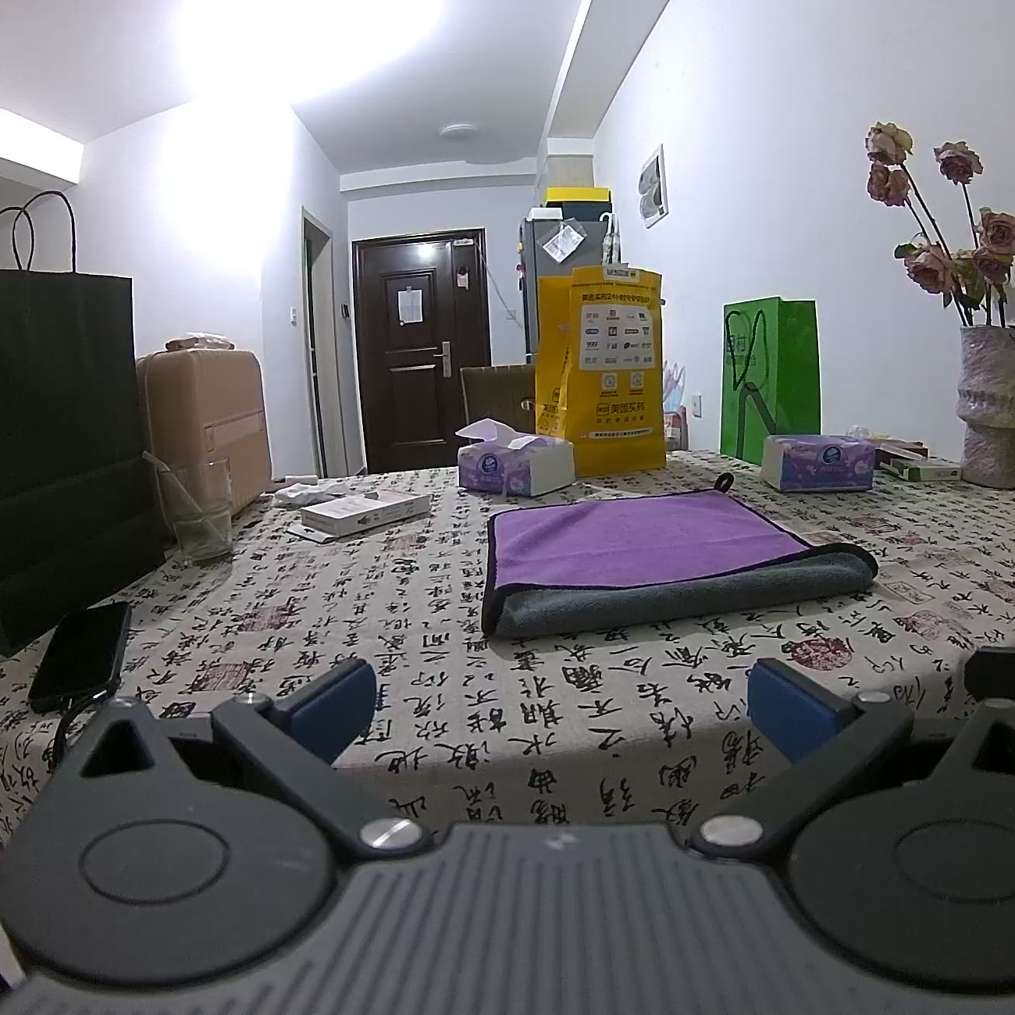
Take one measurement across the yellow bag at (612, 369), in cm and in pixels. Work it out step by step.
True size: about 19.2 cm
Opposite edges: (536, 372), (661, 368)
Size in pixels = sqrt((661 - 536)^2 + (372 - 368)^2) = 125 px
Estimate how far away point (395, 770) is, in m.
0.247
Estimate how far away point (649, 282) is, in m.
0.803
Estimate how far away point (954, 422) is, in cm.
90.2
